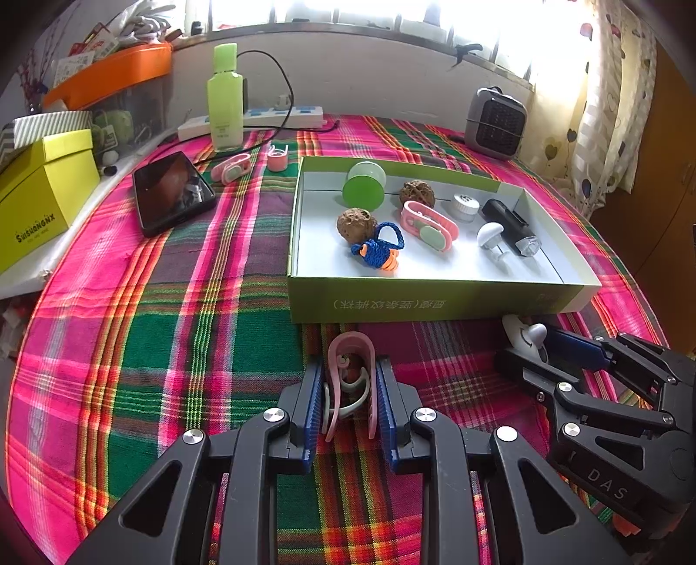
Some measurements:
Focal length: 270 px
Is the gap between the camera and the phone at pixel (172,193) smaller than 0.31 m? yep
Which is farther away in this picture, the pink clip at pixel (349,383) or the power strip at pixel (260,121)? the power strip
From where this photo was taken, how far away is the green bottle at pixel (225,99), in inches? approximately 9.5 in
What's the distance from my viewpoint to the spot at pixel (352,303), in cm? approximately 13.1 cm
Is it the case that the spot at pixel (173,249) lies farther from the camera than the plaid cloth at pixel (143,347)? yep
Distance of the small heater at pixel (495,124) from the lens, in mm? approximately 360 mm
